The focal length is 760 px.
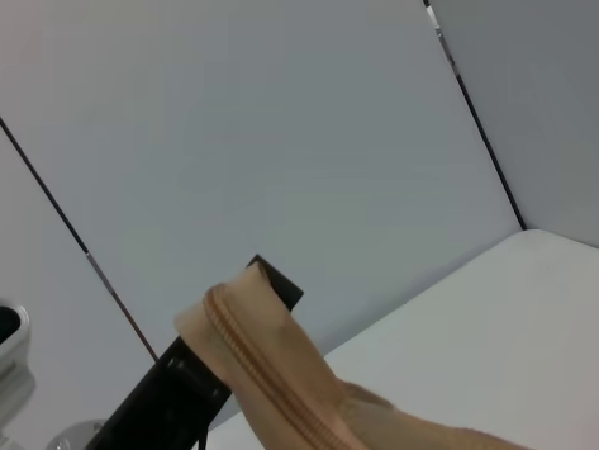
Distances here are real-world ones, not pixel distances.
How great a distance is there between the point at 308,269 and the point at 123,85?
0.838 ft

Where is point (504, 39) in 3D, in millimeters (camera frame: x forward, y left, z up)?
(666, -178, 161)

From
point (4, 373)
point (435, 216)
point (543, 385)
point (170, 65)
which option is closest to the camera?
point (4, 373)

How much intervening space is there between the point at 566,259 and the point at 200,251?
0.349 meters

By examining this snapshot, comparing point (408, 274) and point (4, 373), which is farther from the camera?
point (408, 274)

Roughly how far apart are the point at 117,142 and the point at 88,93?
51 millimetres

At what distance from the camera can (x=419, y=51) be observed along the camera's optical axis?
750mm

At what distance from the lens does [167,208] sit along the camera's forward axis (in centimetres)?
72.6

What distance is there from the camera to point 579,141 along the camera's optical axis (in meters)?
0.652

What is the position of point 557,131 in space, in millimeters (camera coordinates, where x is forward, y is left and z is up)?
(672, -225, 82)

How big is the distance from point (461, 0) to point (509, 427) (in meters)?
0.369

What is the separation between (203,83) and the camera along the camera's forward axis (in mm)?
705

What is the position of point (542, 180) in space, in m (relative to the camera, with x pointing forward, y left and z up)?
(0.739, -0.233, 0.043)

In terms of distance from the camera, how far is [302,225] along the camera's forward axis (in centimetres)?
76.4

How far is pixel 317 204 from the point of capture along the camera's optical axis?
763mm

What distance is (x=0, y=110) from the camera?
66.8 centimetres

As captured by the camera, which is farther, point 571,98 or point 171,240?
point 171,240

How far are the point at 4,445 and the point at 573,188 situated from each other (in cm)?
55.2

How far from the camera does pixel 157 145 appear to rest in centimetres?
70.9

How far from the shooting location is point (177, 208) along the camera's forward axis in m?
0.729

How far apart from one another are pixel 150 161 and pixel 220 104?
0.278 feet

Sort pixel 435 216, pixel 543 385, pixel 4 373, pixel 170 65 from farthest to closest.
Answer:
1. pixel 435 216
2. pixel 170 65
3. pixel 543 385
4. pixel 4 373

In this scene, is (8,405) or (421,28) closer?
(8,405)
